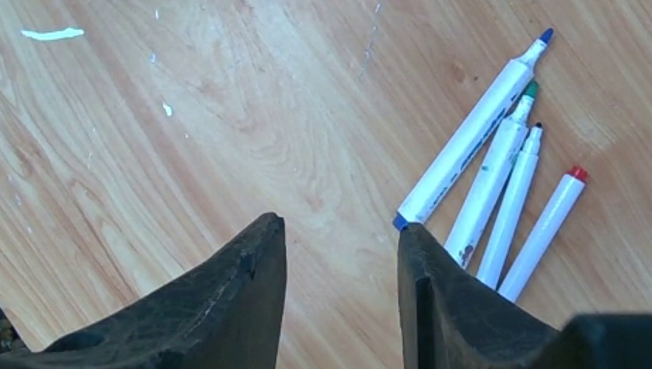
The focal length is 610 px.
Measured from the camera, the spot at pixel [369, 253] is 29 centimeters away.
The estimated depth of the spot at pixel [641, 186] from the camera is 26 centimeters.
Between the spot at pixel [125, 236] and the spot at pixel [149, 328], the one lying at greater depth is the spot at pixel [125, 236].
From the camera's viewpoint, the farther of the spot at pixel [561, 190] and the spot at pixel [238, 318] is the spot at pixel [561, 190].
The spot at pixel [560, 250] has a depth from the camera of 27 centimeters.
